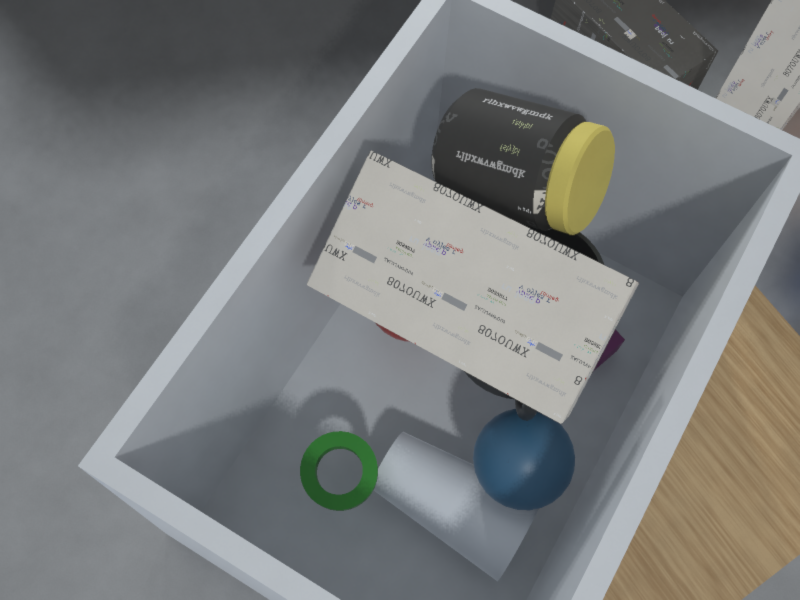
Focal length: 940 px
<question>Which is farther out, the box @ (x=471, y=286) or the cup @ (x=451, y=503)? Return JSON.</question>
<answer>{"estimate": "cup"}</answer>
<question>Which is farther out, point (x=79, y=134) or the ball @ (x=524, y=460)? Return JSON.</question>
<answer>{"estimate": "point (x=79, y=134)"}</answer>
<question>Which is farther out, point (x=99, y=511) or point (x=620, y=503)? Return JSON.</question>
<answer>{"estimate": "point (x=99, y=511)"}</answer>
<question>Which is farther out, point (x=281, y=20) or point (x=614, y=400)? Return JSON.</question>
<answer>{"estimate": "point (x=281, y=20)"}</answer>
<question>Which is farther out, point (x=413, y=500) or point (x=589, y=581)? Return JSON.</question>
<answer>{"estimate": "point (x=413, y=500)"}</answer>
